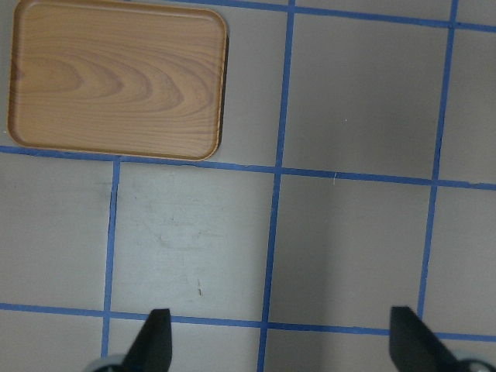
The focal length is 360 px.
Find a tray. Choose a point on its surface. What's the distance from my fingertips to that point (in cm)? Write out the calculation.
Where the fingertips would meet: pixel (277, 315), depth ~ 16.0 cm
Tray: pixel (121, 77), depth ~ 52.7 cm
Forward = object depth - fingertip depth = 52.7 - 16.0 = 36.7 cm
Right of the fingertips ~ -20.3 cm
Down from the fingertips ~ -21.7 cm
Total distance = sqrt(forward**2 + right**2 + down**2) = sqrt(36.7**2 + (-20.3)**2 + (-21.7)**2) = 47.2 cm
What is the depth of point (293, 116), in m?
0.538
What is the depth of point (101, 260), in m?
0.541
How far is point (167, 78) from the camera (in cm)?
52.9
